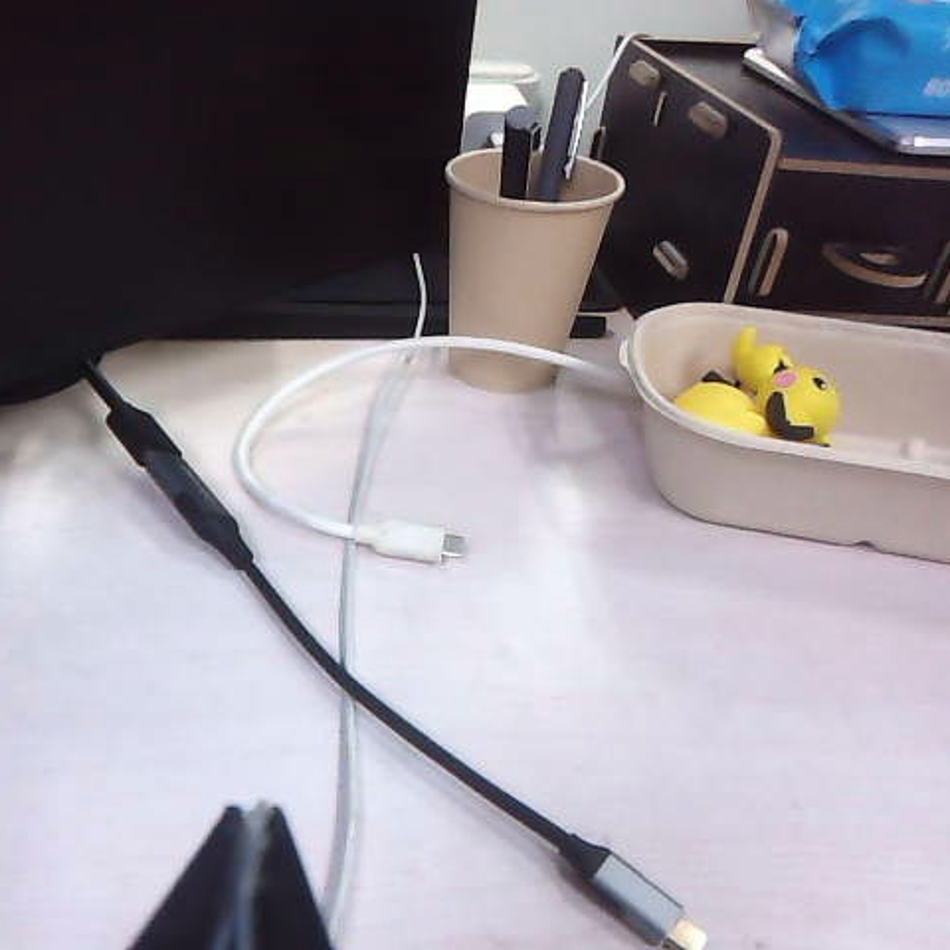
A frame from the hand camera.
Q: lateral offset of the box located at (757,202) from the gripper fingers (m)? Round it.
A: Right by 0.17m.
Q: Moving forward 0.1m along where it's aimed, does the hand stay short of the beige pen cup?
A: Yep.
Q: How far is the box located at (757,202) beyond where the jaws currently end, along the gripper axis (m)? Round it.
A: Approximately 0.30m.
Q: Give me the side offset to the beige pen cup, measured from the fingertips. (in m) Round it.
A: Right by 0.08m.
